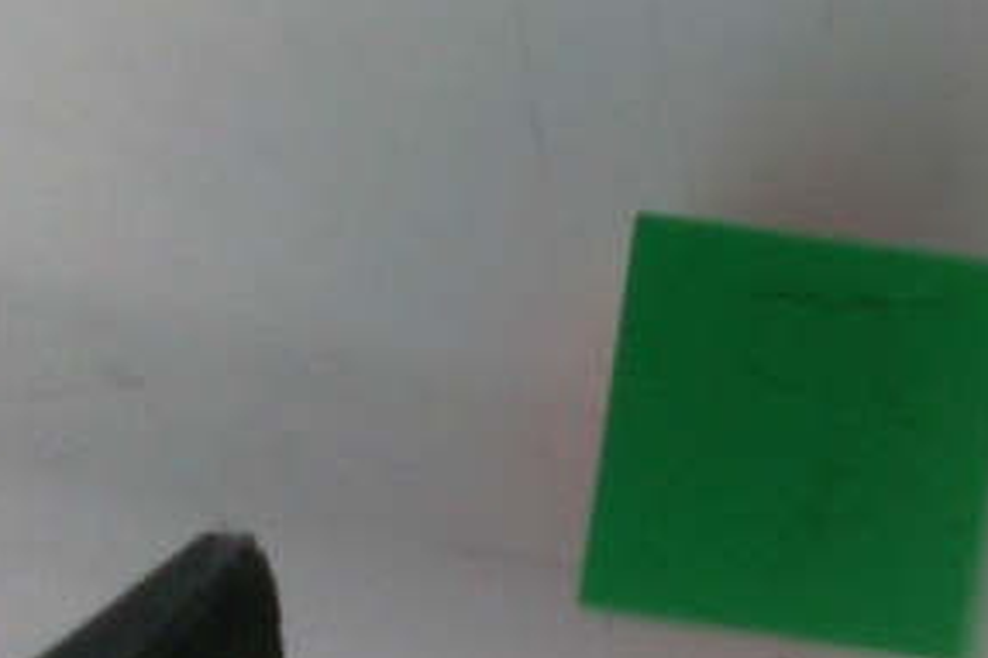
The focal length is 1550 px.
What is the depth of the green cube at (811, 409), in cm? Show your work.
Real size ≈ 4.9 cm
Opposite edges: (778, 635), (836, 243)
Size in the image = √((836 - 778)² + (635 - 243)²) = 396 px
Depth = focal length × real size / size in the image = 1550 × 4.9 / 396 = 19.2 cm
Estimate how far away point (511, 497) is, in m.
0.286
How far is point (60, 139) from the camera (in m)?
0.290
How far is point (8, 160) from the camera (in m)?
0.290
